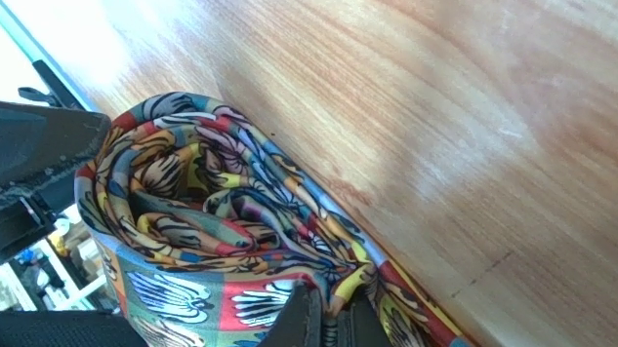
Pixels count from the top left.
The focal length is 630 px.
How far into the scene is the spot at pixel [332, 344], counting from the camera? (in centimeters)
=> 11.5 cm.
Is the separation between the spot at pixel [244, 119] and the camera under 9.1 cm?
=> nope
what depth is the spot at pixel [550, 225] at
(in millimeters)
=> Its depth is about 79 mm.
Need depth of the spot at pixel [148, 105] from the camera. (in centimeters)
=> Maybe 16.6 cm.
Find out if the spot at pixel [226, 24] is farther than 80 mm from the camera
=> yep
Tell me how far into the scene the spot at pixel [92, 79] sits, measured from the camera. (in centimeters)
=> Roughly 39.0 cm from the viewpoint.
